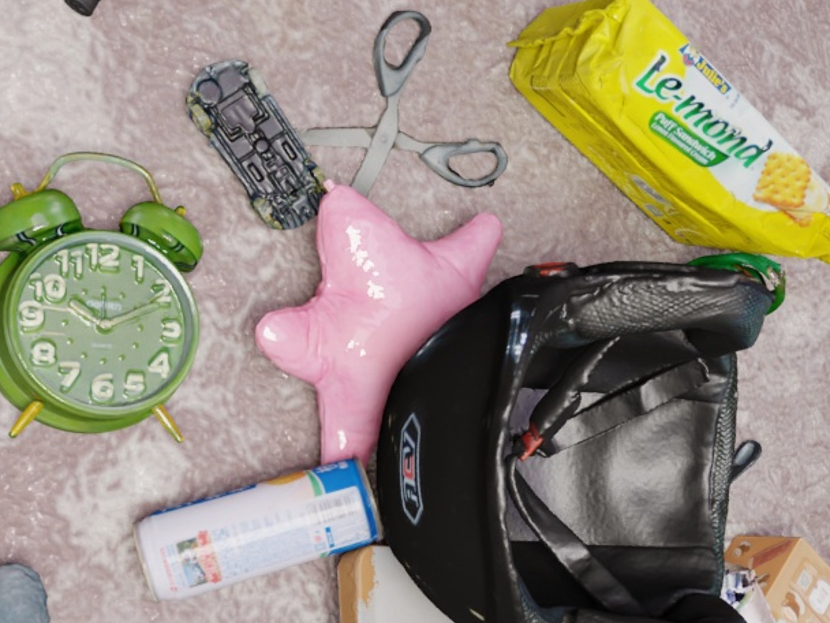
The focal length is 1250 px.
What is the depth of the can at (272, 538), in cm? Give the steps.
Edge pixels: (141, 563), (372, 497)
Physical span: about 14.0 cm
Span in the image = sqrt((372 - 141)^2 + (563 - 497)^2) = 240 px
Depth = focal length * physical span / span in the image = 1250 * 14.0 / 240 = 72.9 cm
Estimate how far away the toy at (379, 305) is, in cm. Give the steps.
Edge pixels: (487, 213), (361, 462)
Physical span: about 17.4 cm
Span in the image = sqrt((487 - 361)^2 + (462 - 213)^2) = 279 px
Depth = focal length * physical span / span in the image = 1250 * 17.4 / 279 = 78.0 cm
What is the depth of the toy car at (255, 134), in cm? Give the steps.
Edge pixels: (204, 67), (311, 219)
Physical span: about 11.3 cm
Span in the image = sqrt((311 - 204)^2 + (219 - 67)^2) = 186 px
Depth = focal length * physical span / span in the image = 1250 * 11.3 / 186 = 75.9 cm
